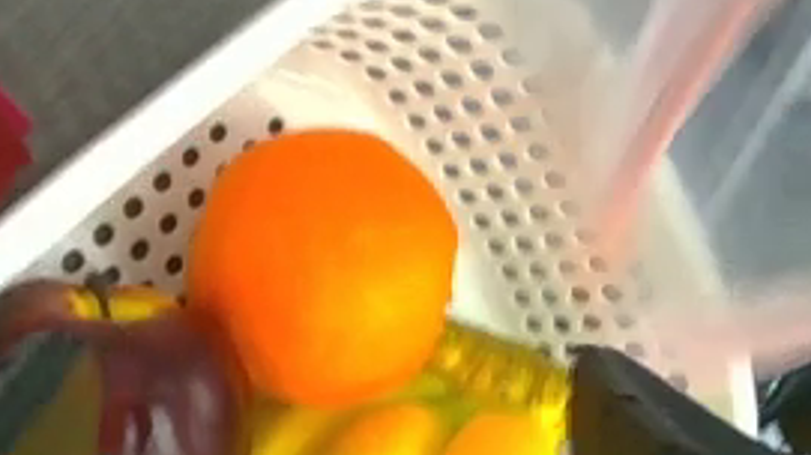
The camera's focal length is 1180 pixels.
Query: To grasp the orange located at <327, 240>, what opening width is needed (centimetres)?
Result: around 6.9 centimetres
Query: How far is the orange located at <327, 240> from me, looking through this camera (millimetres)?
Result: around 295 millimetres
